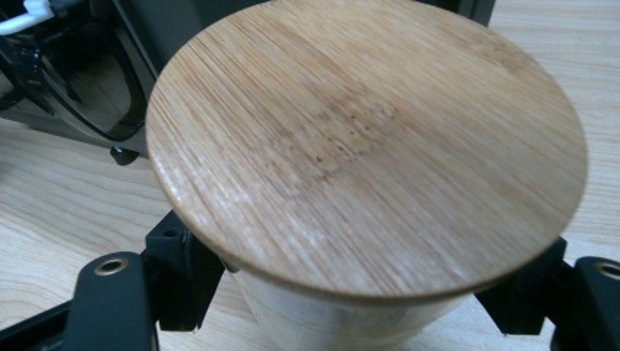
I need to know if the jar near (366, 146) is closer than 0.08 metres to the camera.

Yep.

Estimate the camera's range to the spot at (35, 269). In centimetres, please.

Approximately 19.0 centimetres.

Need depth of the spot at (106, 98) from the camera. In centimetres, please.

Approximately 15.0 centimetres.

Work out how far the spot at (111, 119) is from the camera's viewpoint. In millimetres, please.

Approximately 158 millimetres.

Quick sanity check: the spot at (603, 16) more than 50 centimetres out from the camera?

Nope.

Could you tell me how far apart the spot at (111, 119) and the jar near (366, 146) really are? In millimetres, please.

Approximately 151 millimetres.

